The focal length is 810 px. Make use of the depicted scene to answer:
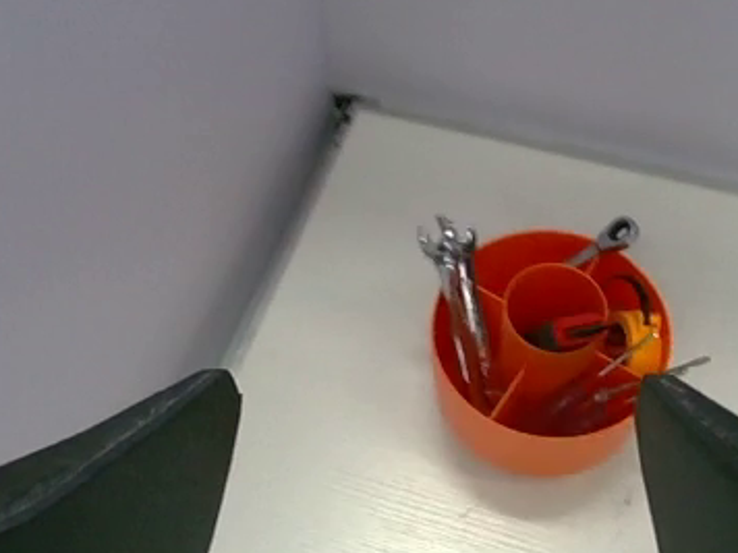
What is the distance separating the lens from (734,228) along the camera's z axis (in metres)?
0.632

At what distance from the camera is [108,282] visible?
19.54 inches

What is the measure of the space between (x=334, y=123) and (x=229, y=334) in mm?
230

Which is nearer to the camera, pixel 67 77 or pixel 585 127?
pixel 67 77

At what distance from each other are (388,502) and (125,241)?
234 millimetres

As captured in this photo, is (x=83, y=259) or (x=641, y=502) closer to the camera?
(x=83, y=259)

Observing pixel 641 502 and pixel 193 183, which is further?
pixel 193 183

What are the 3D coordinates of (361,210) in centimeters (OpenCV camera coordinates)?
(-0.5, -5.4, 67.5)

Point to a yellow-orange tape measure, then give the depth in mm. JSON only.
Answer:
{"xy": [639, 342], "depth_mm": 484}

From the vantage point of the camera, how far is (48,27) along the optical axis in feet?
1.312

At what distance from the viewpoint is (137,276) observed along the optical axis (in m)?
0.525

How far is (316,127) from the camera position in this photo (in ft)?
2.466

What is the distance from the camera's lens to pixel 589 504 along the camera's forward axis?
1.708 ft

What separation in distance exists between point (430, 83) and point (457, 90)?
24 mm

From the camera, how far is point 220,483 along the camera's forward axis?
146mm

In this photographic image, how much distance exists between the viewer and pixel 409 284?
2.066ft

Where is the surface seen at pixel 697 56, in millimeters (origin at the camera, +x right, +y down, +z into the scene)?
(245, -165, 583)

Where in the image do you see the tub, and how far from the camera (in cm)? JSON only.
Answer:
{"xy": [542, 388], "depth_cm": 48.3}

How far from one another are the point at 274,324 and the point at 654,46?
0.353 meters
